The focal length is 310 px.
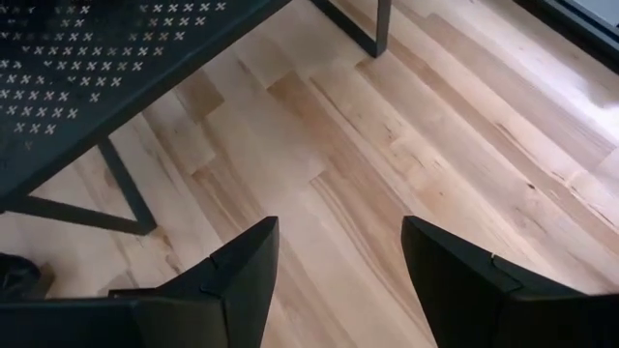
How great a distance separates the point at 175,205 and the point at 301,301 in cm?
16.4

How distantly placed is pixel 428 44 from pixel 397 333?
294mm

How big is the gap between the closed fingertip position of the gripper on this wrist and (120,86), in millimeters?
169

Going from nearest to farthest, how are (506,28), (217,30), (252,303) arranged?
1. (252,303)
2. (217,30)
3. (506,28)

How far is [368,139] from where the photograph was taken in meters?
0.32

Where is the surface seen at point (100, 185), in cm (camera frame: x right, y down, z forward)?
(-24.1, 1.2, 34.8)

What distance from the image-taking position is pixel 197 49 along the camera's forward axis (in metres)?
0.19

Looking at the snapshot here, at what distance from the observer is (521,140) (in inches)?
11.75

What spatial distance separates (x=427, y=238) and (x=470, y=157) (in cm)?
24.8

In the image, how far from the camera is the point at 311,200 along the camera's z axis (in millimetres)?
311

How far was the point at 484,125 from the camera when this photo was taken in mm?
308

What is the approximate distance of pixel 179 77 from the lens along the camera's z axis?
195mm

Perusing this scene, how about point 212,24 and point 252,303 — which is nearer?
point 252,303

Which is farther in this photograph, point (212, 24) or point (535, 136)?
point (535, 136)

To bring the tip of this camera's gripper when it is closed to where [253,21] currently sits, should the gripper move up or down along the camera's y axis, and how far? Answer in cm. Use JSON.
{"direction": "up", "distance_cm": 11.6}

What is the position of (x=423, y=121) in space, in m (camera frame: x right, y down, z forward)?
(0.110, -0.054, 0.318)

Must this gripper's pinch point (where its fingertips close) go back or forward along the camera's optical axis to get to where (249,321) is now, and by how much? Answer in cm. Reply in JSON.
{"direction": "back", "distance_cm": 3.6}

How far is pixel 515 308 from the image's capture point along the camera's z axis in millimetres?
55

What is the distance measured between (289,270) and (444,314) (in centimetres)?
22.9

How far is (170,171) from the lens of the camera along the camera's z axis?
1.121ft

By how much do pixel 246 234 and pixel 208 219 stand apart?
24.9cm

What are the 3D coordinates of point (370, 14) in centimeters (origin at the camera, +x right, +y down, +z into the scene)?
(6.5, -18.7, 36.5)

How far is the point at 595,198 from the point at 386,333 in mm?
219

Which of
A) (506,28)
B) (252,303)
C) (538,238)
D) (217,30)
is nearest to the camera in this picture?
(252,303)

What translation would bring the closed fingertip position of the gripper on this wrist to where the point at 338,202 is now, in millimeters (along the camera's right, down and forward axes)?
(13, 9, 198)

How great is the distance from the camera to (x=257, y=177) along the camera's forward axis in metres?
0.33

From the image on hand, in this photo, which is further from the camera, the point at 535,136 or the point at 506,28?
the point at 506,28
